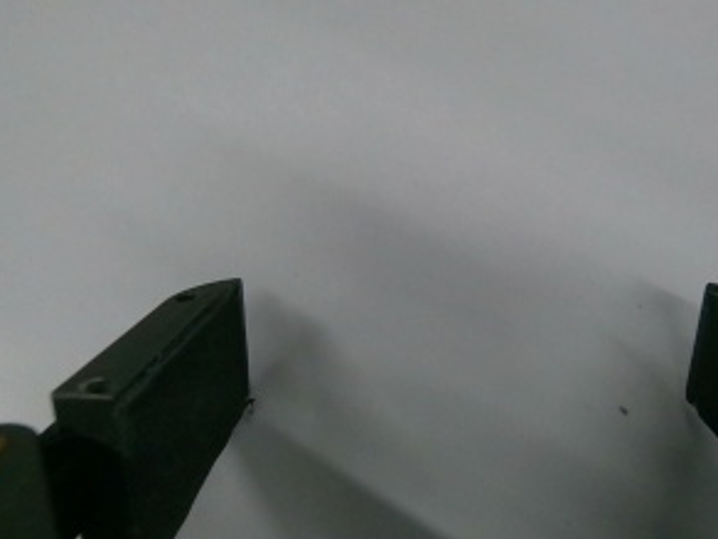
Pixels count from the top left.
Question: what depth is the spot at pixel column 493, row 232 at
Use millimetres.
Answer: About 130 mm.

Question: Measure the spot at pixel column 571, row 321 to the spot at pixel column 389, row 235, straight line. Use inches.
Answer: roughly 1.9 in

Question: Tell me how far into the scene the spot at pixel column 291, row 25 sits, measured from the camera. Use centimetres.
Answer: Depth: 15.9 cm.

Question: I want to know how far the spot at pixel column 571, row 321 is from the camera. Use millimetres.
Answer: Maybe 121 mm.

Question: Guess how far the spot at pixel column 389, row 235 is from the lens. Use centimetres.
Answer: Roughly 13.3 cm.

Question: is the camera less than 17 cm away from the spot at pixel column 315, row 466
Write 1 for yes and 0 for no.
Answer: 1

